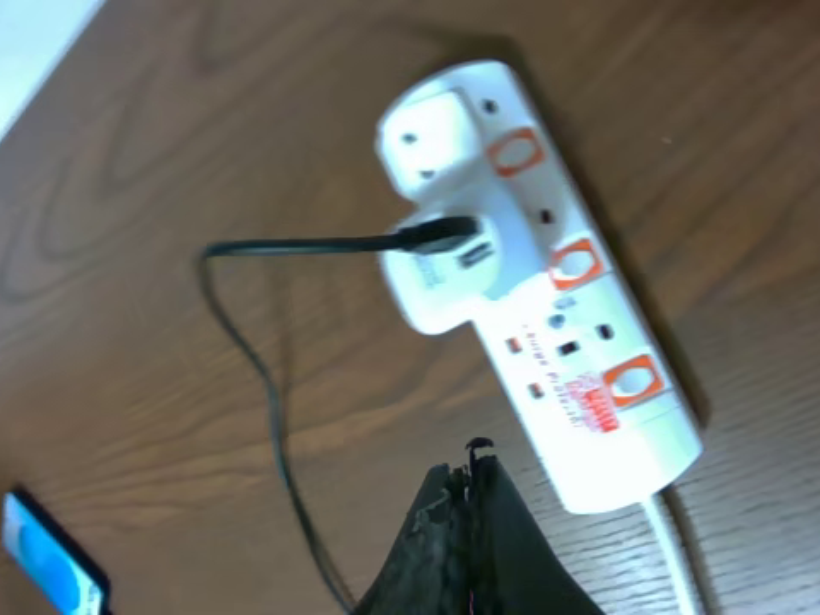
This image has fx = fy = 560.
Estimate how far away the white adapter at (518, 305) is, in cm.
24.6
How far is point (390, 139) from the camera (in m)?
0.259
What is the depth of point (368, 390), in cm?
32.1
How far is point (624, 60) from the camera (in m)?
0.236
